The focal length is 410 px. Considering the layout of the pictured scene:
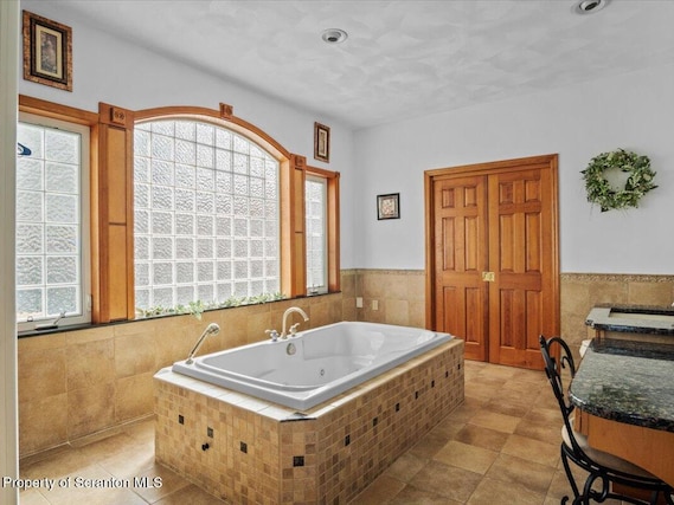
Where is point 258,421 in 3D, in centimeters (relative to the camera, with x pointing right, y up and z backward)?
(-35, -76, -185)

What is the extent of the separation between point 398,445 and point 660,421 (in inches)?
60.0

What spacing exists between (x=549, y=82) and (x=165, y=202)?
11.4ft

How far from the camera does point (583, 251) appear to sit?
3785 mm

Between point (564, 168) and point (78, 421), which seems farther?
point (564, 168)

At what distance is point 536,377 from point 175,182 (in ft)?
11.8

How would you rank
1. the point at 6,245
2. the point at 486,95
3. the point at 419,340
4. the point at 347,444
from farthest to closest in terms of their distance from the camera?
the point at 486,95, the point at 419,340, the point at 347,444, the point at 6,245

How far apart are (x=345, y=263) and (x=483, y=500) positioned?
10.6 ft

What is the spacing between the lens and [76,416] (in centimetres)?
254

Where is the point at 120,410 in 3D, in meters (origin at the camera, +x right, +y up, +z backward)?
(-1.46, -1.07, -2.76)

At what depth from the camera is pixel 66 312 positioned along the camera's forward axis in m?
2.62

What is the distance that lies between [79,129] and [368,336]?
274cm

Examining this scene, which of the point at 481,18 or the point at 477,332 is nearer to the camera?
the point at 481,18

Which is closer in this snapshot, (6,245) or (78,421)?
(6,245)

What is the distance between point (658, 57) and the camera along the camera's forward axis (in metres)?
3.27

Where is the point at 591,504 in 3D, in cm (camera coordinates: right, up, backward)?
(119, -118, -194)

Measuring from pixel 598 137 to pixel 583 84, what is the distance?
51 centimetres

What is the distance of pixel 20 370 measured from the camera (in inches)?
91.4

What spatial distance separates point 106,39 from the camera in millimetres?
2732

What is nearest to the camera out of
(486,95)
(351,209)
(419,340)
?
(419,340)

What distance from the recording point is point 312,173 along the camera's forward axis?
14.8 ft

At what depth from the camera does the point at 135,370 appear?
284 centimetres

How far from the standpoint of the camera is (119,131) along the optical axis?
2809 millimetres
